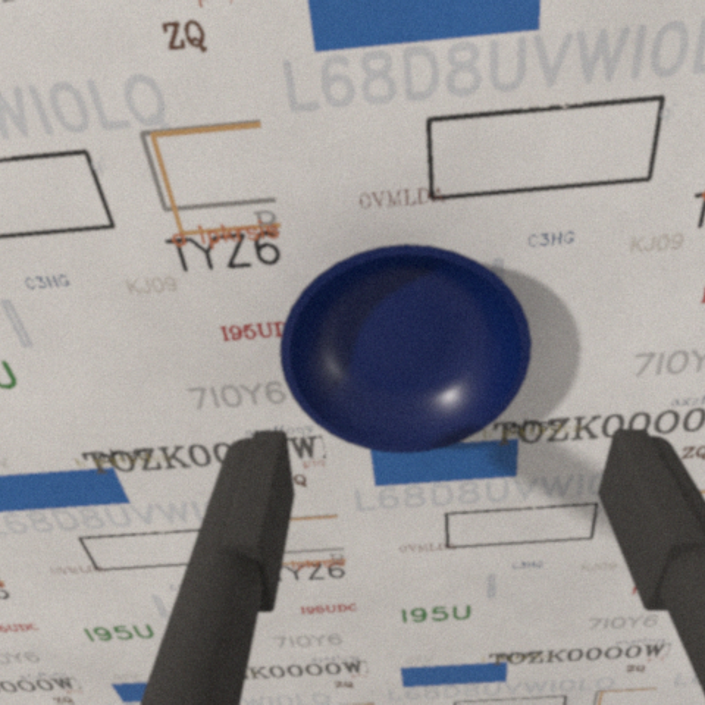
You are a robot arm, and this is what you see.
* **the bowl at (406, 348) ahead of fingertips along the approach axis:** 6.4 centimetres
* **the point at (639, 199) left/right of gripper:** Right
* **depth reading for the point at (639, 199):** 17.4 centimetres
* **which closer to hand, the point at (423, 560) or the point at (226, 317):** The point at (226, 317)
* **the bowl offset left or right of the gripper:** Left: 0.8 centimetres
